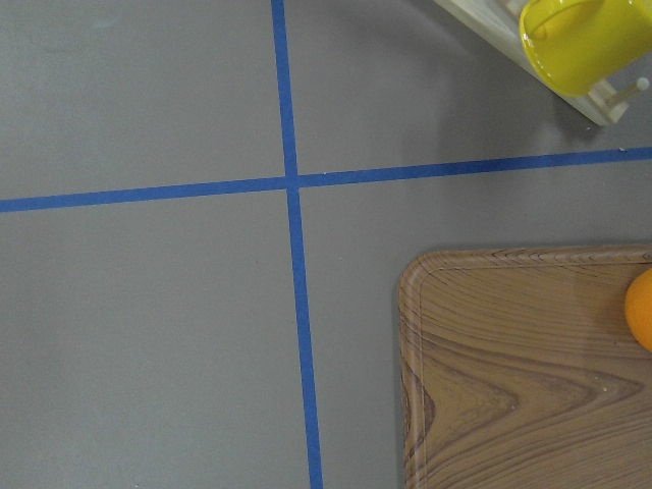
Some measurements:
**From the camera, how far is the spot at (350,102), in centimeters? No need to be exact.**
38

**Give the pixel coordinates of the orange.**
(642,310)

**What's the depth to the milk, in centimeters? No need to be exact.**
Milk not visible.

